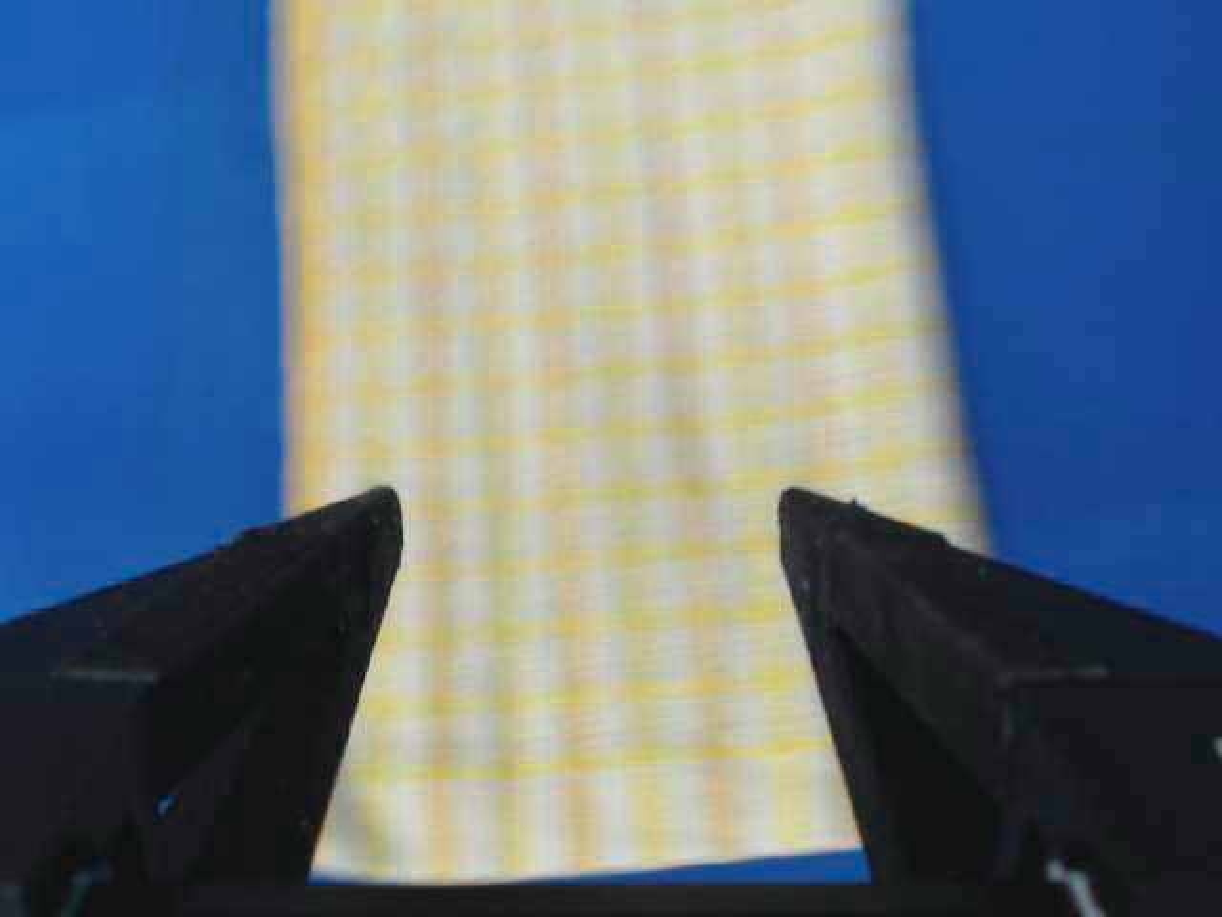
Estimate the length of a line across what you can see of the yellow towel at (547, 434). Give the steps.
Physical size ≈ 14.0 cm
Edge pixels: (291, 442), (955, 423)
Apparent size = √((955 − 291)² + (442 − 423)²) = 664 px
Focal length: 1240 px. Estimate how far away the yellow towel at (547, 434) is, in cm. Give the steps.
Depth = focal length × physical size / apparent size = 1240 × 14.0 / 664 = 26.1 cm
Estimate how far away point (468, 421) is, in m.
0.266
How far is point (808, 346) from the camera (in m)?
0.258
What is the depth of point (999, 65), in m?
0.269
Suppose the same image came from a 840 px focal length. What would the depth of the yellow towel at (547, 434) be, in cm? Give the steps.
Depth = focal length × physical size / apparent size = 840 × 14.0 / 664 = 17.7 cm
